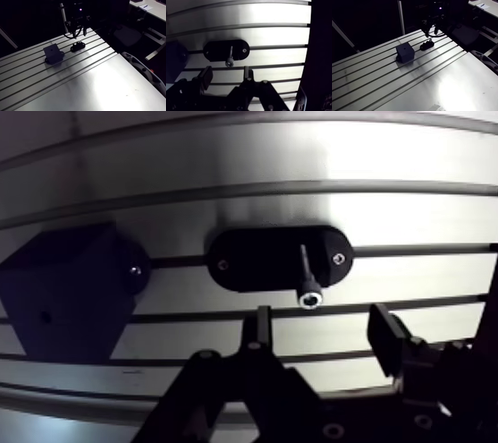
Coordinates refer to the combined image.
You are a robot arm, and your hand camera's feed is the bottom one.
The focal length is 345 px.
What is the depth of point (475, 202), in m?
0.22
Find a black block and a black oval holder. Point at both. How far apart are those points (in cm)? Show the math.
Black block: at (57, 299), depth ≈ 18.6 cm
Black oval holder: at (277, 259), depth ≈ 22.9 cm
Gap across the image ≈ 14.0 cm
Depth gap = 22.9 − 18.6 = 4.3 cm
Distance = √(gap across the image² + depth gap²) = √(14.0² + 4.3²) = 14.6 cm
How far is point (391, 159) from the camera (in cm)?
21.2
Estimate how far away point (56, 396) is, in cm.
33.7
